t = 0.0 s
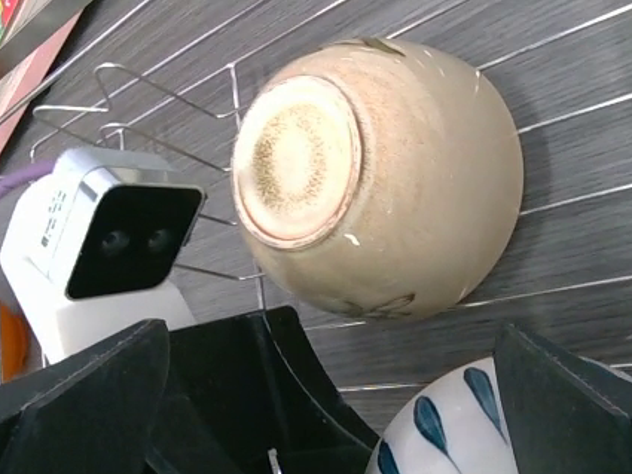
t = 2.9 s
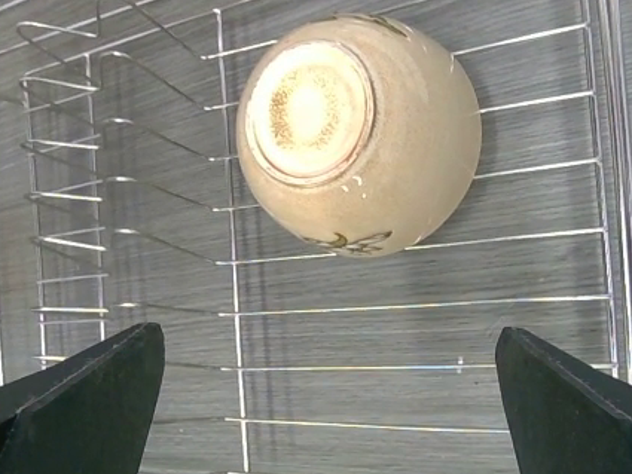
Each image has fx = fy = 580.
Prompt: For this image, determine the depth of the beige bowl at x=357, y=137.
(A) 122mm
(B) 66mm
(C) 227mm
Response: (C)

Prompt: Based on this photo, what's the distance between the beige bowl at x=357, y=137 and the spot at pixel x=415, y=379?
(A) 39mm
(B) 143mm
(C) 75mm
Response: (B)

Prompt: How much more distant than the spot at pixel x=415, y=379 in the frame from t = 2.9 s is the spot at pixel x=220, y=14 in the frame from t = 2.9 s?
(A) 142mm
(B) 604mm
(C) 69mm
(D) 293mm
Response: (C)

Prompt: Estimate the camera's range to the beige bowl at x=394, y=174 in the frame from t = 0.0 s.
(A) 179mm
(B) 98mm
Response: (A)

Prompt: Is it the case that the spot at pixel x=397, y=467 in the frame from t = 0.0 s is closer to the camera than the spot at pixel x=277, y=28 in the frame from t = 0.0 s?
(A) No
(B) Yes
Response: (B)

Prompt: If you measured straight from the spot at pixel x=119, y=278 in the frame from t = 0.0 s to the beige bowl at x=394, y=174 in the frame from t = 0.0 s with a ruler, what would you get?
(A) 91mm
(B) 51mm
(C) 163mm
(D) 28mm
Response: (A)

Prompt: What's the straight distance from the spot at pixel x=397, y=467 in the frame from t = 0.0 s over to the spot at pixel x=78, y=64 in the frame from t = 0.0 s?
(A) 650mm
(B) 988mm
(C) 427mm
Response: (C)

